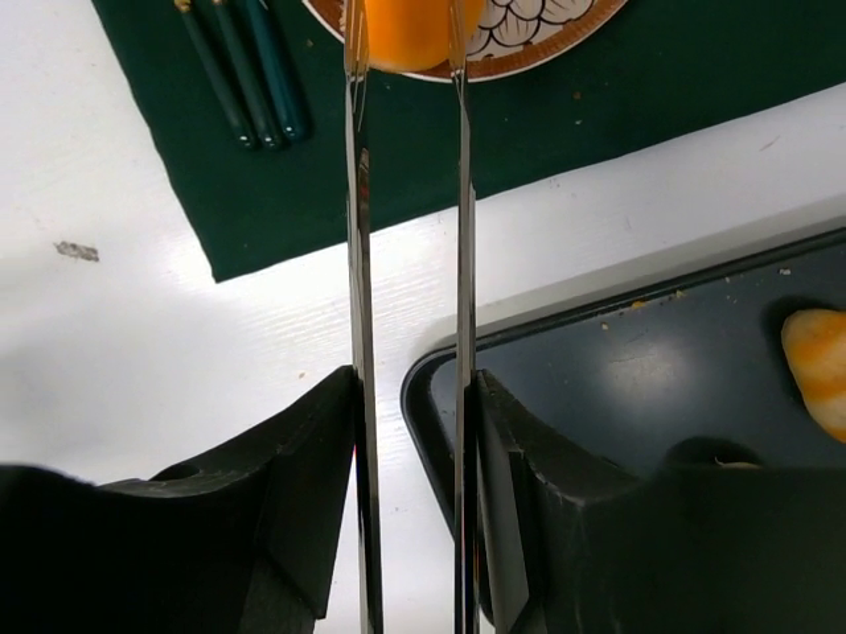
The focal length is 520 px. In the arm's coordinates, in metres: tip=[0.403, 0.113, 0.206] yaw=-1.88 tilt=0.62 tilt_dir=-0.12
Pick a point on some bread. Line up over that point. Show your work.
Bread: at (403, 33)
Where the gripper would land: (451, 302)
Offset right in the image ≈ -0.023 m
Offset up in the image ≈ 0.118 m
Image right, in the arm's axes = (cos(yaw), sin(yaw)) = (cos(-1.88), sin(-1.88)) = (-0.304, -0.953)
Image up, in the arm's axes = (-sin(yaw), cos(yaw)) = (0.953, -0.304)
Move = offset right × image right + offset up × image up = -0.023 × (-0.304, -0.953) + 0.118 × (0.953, -0.304) = (0.119, -0.014) m
Target = tip + move = (0.403, 0.113) + (0.119, -0.014) = (0.522, 0.099) m
Length of the move = √(0.119² + (-0.014)²) = 0.120 m
Lined up to begin with (within 0.02 m)? 0.120 ≥ 0.02, so no
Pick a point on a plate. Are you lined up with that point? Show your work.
Plate: at (536, 42)
Where the gripper would land: (451, 302)
Offset right in the image ≈ 0.035 m
Offset up in the image ≈ 0.123 m
Image right, in the arm's axes = (cos(yaw), sin(yaw)) = (cos(-1.88), sin(-1.88)) = (-0.304, -0.953)
Image up, in the arm's axes = (-sin(yaw), cos(yaw)) = (0.953, -0.304)
Move = offset right × image right + offset up × image up = 0.035 × (-0.304, -0.953) + 0.123 × (0.953, -0.304) = (0.107, -0.071) m
Target = tip + move = (0.403, 0.113) + (0.107, -0.071) = (0.510, 0.042) m
Length of the move = √(0.107² + (-0.071)²) = 0.128 m
Lined up (within 0.02 m)? 0.128 ≥ 0.02, so no
